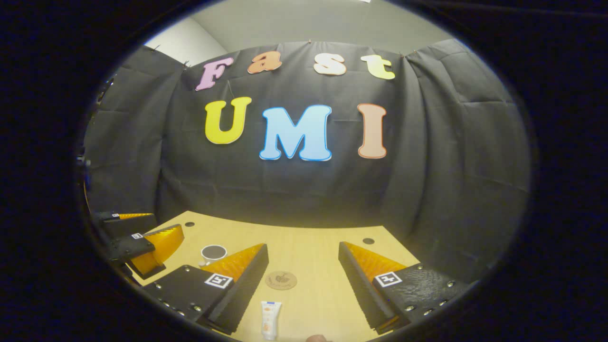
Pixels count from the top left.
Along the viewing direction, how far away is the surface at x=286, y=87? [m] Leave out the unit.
0.699
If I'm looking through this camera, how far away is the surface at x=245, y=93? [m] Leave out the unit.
0.715
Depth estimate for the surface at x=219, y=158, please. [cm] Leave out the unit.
75.2
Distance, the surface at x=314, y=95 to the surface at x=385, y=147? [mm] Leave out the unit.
470
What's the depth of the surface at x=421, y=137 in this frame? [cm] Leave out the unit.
62.6
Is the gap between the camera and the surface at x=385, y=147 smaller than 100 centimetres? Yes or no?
yes
